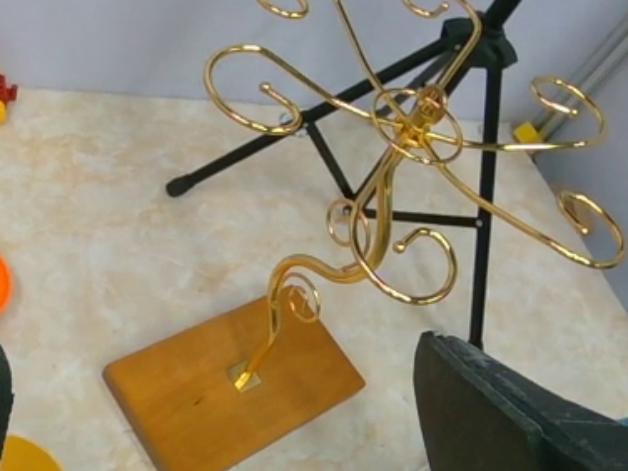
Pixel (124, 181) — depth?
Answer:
0.725 m.
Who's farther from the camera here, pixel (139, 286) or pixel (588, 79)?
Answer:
Pixel (588, 79).
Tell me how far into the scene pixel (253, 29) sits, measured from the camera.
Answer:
0.802 m.
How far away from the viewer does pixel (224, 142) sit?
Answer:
0.823 m.
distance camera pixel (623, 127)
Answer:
1.032 m.
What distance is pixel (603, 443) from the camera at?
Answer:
0.095 m.
